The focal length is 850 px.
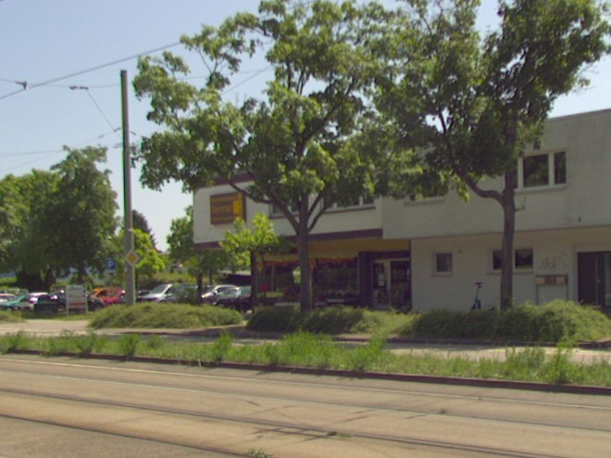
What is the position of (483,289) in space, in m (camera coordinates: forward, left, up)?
(33.76, -7.15, -2.36)

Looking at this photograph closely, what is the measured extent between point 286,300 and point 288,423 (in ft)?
86.5

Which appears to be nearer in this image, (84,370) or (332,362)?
(332,362)

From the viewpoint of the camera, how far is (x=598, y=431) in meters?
8.48

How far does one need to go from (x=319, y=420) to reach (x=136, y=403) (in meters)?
3.22

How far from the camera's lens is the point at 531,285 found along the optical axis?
32.4m

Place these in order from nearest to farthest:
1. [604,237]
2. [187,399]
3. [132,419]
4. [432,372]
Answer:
[132,419]
[187,399]
[432,372]
[604,237]

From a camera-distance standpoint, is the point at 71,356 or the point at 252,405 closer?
the point at 252,405

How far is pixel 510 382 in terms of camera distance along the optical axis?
38.1 feet

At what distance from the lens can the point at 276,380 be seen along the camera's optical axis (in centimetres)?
1397

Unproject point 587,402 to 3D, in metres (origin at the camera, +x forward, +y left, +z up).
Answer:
(10.35, -3.50, -2.09)

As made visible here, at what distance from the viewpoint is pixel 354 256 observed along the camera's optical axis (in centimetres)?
3851

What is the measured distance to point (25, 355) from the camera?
793 inches

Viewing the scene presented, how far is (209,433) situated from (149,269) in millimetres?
68854

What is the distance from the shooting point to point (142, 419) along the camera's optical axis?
9942 mm

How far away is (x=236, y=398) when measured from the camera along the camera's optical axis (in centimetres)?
1156

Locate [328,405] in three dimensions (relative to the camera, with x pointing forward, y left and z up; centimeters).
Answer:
(1096, -31, -226)

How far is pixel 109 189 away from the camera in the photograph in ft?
168

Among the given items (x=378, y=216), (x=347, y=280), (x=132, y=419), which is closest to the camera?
(x=132, y=419)

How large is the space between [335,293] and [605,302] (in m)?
13.2

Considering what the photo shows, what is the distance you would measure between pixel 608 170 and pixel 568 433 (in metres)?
22.0

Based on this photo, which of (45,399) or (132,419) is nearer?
(132,419)

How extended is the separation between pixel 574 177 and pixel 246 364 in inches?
706
